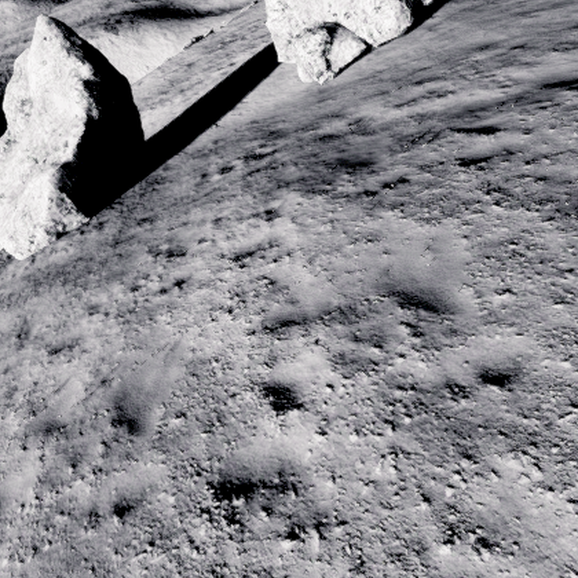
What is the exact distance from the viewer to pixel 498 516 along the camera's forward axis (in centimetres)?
325

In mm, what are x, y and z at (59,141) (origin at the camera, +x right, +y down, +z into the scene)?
(-7656, -5026, 15599)

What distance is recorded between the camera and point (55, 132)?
52.6ft

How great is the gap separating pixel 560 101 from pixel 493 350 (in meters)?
5.49

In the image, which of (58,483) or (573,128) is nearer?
(58,483)

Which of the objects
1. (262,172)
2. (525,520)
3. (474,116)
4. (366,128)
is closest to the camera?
(525,520)

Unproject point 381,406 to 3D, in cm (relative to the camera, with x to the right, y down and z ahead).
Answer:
(94, 116, 433)

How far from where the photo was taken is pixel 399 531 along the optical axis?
3.48 m

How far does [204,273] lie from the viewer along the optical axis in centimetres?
806

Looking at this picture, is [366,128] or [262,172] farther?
[262,172]

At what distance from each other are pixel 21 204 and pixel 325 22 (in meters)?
11.9

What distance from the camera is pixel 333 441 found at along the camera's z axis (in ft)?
14.1

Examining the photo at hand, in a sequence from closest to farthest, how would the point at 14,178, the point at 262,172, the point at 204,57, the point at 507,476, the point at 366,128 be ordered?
the point at 507,476, the point at 366,128, the point at 262,172, the point at 14,178, the point at 204,57

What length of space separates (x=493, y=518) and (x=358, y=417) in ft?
4.82

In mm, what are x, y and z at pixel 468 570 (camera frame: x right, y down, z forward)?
(1305, 2028, 3113)

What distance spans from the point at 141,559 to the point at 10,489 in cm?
289

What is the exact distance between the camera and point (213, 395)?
18.6 feet

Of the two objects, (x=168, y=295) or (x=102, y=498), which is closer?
(x=102, y=498)

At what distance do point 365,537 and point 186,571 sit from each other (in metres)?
1.69

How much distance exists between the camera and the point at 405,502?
3606 mm

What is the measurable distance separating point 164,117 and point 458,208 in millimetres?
24878

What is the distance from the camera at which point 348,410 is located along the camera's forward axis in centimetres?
446

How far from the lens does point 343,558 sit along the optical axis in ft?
11.6
